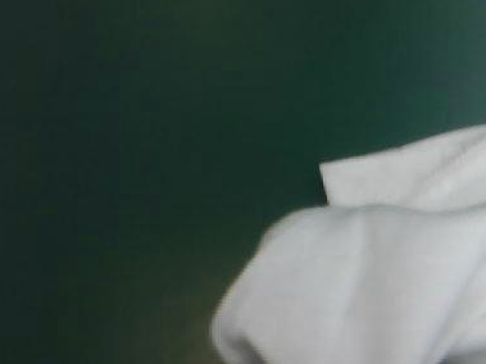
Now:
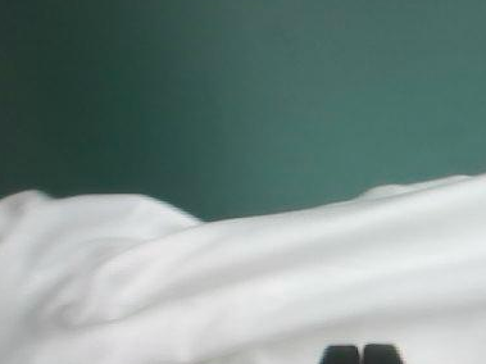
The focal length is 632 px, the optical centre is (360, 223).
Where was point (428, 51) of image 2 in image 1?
out of view
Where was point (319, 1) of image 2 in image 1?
out of view
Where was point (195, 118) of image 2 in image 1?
out of view
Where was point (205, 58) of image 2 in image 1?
out of view
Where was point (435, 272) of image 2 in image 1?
out of view
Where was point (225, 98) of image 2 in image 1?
out of view
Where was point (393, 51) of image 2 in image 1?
out of view
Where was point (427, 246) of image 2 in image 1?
out of view
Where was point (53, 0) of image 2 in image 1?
out of view
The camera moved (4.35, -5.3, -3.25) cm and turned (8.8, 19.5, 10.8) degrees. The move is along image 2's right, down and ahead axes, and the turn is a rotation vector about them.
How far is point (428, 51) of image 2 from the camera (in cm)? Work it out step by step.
Same point in image 1: out of view, so can't triangulate
Depth by eye ~ 30.0 cm
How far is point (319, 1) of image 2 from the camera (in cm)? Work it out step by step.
Same point in image 1: out of view, so can't triangulate
Depth by eye ~ 29.9 cm
